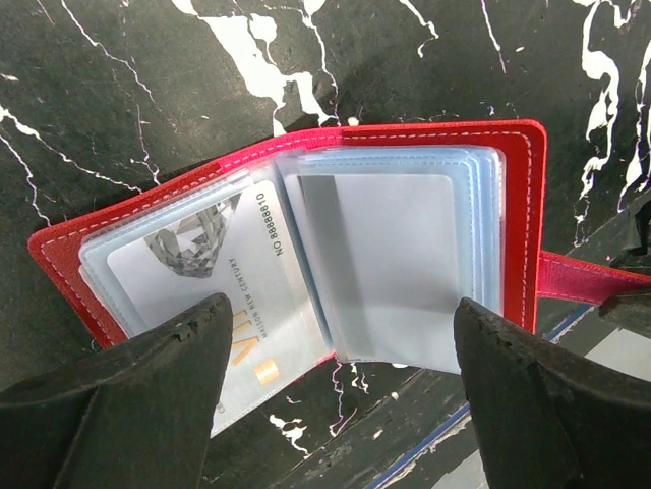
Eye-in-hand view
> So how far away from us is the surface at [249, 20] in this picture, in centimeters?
12.6 cm
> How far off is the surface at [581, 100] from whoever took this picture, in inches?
8.0 in
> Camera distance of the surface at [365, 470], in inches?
10.3 in
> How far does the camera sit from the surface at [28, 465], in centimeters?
5.8 cm
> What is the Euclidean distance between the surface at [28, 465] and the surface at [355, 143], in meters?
0.115 m
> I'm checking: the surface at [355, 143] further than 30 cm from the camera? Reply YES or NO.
NO
